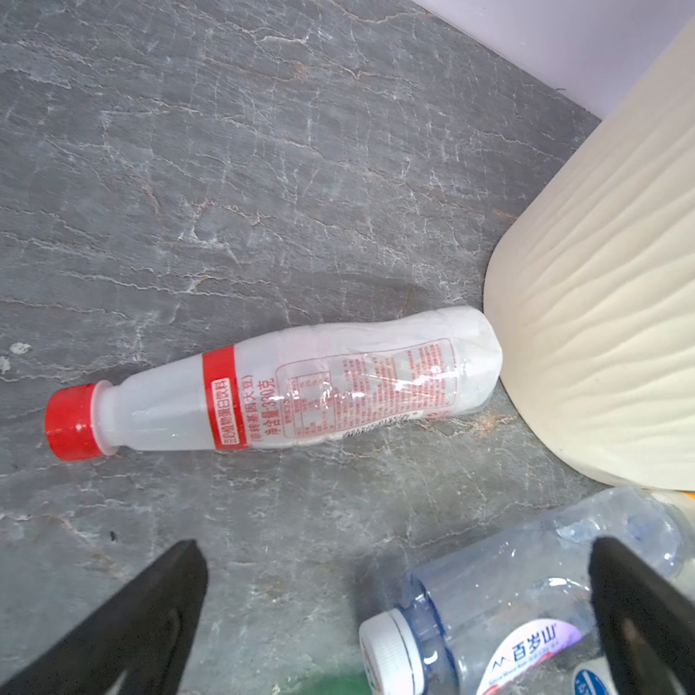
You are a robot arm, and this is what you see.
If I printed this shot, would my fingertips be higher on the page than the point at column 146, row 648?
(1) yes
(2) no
(1)
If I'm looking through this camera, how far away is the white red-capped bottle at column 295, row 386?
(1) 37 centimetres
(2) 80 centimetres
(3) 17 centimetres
(3)
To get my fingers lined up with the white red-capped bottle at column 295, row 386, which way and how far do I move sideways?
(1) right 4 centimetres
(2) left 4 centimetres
(2)
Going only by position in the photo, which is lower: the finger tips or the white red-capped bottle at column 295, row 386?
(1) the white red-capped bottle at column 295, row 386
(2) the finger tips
(2)
